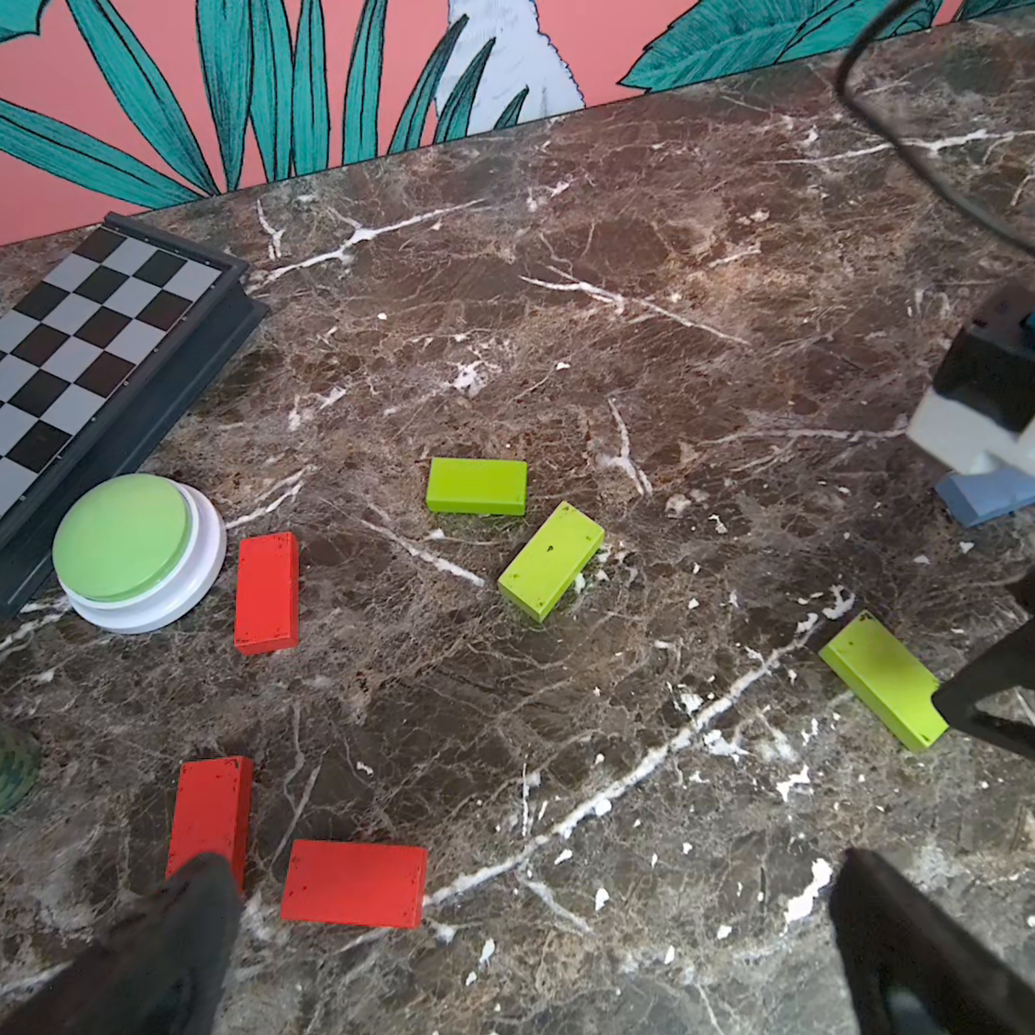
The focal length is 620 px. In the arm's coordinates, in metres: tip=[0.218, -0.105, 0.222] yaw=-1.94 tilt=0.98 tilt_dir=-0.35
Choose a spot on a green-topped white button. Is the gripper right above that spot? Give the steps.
Green-topped white button: at (133, 547)
Where the gripper would land: (538, 895)
Offset right in the image ~ -0.216 m
Offset up in the image ~ 0.152 m
Image right, in the arm's axes = (cos(yaw), sin(yaw)) = (cos(-1.94), sin(-1.94)) = (-0.361, -0.933)
Image up, in the arm's axes = (-sin(yaw), cos(yaw)) = (0.933, -0.361)
Move = offset right * image right + offset up * image up = -0.216 * (-0.361, -0.933) + 0.152 * (0.933, -0.361) = (0.220, 0.147) m
Target = tip + move = (0.218, -0.105) + (0.220, 0.147) = (0.438, 0.042) m
Length of the move = sqrt(0.220**2 + 0.147**2) = 0.265 m
Lined up (within 0.02 m)? 0.265 >= 0.02, so no
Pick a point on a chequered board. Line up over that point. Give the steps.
Chequered board: at (37, 399)
Where the gripper would land: (538, 895)
Offset right in the image ~ -0.301 m
Offset up in the image ~ 0.245 m
Image right, in the arm's axes = (cos(yaw), sin(yaw)) = (cos(-1.94), sin(-1.94)) = (-0.361, -0.933)
Image up, in the arm's axes = (-sin(yaw), cos(yaw)) = (0.933, -0.361)
Move = offset right * image right + offset up * image up = -0.301 * (-0.361, -0.933) + 0.245 * (0.933, -0.361) = (0.337, 0.192) m
Target = tip + move = (0.218, -0.105) + (0.337, 0.192) = (0.555, 0.087) m
Length of the move = sqrt(0.337**2 + 0.192**2) = 0.388 m
Lined up before moving (within 0.02 m)? 0.388 >= 0.02, so no
